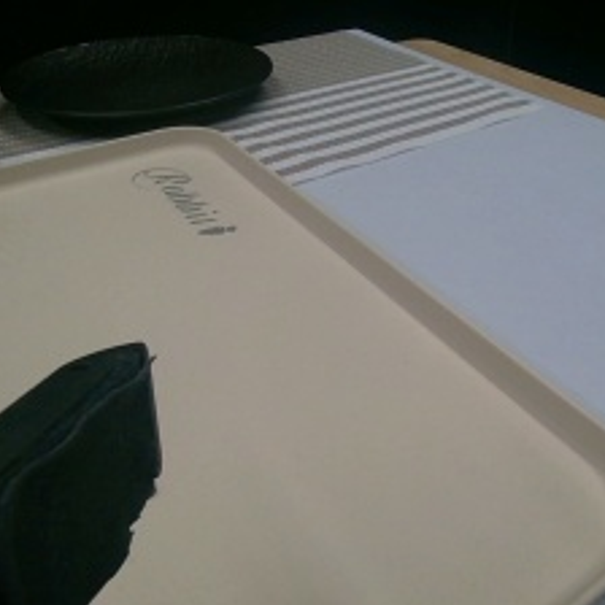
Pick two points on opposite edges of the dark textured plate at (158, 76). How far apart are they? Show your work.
Real size ~ 20.9 cm
Opposite edges: (1, 88), (270, 69)
Size in the image = sqrt((270 - 1)**2 + (88 - 69)**2) = 270 px
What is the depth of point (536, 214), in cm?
34.7
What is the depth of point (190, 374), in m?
0.239
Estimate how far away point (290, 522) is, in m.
0.188
